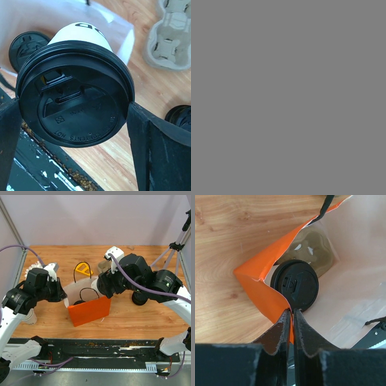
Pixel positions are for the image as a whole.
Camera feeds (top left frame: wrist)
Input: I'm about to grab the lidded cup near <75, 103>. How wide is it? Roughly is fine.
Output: Roughly 3 in.
